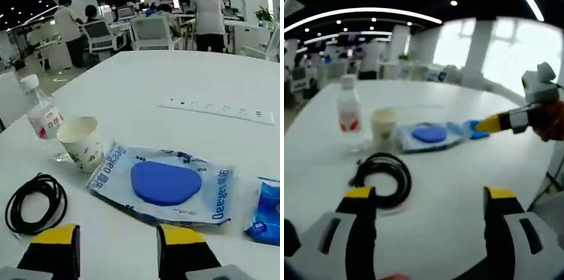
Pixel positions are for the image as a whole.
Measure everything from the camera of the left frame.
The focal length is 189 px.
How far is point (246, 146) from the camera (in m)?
0.287
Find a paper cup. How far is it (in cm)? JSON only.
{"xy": [83, 144], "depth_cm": 27.9}
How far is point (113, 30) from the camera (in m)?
2.592
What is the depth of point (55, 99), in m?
0.647
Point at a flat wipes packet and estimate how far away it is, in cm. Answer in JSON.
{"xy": [165, 186], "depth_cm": 25.7}
